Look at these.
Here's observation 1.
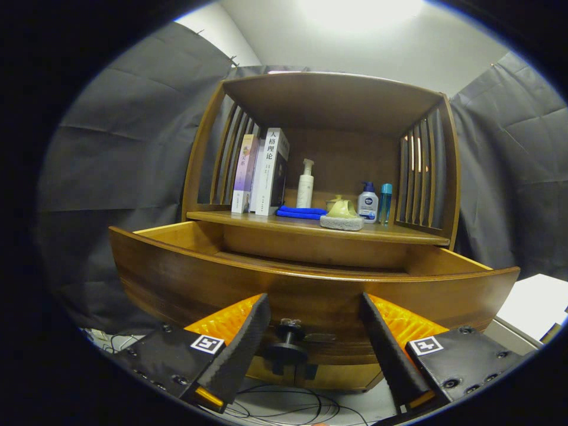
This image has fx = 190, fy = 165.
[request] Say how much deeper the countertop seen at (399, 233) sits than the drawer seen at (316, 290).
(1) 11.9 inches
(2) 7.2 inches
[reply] 2
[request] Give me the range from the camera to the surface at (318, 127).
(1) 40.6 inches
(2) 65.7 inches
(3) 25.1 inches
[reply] 3
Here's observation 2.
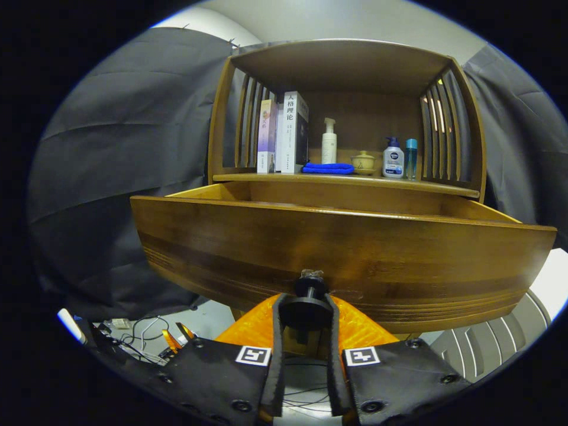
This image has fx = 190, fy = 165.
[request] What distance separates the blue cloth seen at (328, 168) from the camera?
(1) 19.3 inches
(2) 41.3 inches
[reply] 1
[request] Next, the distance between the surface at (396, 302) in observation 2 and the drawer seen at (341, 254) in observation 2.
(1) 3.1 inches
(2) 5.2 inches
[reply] 1
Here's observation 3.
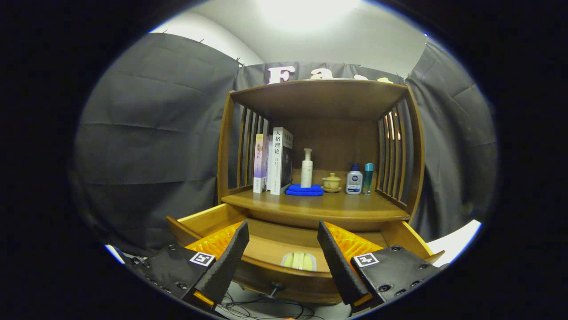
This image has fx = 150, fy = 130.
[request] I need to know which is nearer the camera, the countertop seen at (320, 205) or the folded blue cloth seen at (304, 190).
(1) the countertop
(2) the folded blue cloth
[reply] 1
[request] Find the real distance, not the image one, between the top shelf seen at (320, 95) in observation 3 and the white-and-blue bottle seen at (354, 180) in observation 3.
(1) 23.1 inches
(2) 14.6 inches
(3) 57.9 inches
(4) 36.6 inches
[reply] 2
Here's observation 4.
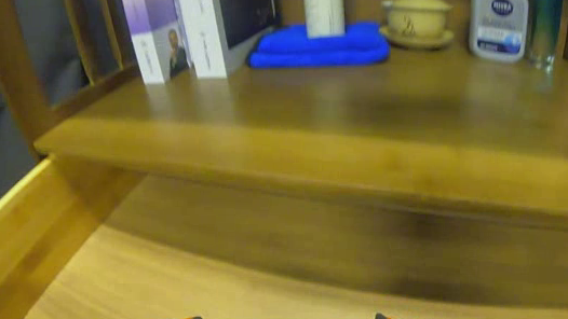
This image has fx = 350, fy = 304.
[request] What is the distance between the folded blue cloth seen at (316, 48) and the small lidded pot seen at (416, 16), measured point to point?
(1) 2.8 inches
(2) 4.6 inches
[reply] 2
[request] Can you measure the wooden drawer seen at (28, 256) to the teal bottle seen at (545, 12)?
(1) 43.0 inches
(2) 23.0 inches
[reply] 2
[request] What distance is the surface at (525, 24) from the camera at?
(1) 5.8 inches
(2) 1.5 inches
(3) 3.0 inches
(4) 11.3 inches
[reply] 4
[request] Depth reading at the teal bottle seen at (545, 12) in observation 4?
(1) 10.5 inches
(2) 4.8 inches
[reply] 1
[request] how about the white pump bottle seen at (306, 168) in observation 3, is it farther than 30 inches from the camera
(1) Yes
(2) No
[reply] 2
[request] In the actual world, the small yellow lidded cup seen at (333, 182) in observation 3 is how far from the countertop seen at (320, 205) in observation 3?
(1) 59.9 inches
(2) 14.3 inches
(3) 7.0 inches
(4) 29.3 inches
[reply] 3
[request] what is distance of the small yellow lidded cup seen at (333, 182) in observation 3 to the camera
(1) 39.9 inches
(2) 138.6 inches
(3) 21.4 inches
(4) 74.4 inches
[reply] 3
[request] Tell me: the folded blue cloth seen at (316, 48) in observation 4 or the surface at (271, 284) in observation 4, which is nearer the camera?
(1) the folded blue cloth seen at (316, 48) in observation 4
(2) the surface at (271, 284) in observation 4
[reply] 2
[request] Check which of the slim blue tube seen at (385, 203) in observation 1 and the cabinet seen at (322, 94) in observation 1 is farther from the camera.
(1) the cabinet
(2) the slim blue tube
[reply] 2
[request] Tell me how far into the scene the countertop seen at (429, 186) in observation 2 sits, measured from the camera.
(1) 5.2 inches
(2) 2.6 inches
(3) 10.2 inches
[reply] 3
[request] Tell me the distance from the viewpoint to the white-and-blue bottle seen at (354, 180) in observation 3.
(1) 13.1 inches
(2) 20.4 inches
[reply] 2
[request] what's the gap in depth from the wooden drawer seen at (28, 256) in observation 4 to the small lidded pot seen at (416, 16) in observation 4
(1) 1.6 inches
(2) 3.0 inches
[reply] 2
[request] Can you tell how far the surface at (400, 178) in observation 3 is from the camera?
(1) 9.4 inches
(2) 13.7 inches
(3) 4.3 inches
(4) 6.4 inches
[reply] 2
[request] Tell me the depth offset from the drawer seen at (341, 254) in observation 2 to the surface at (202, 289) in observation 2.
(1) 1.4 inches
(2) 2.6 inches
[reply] 2
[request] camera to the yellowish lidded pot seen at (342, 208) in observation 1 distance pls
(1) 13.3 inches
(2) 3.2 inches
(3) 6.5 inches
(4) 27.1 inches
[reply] 1
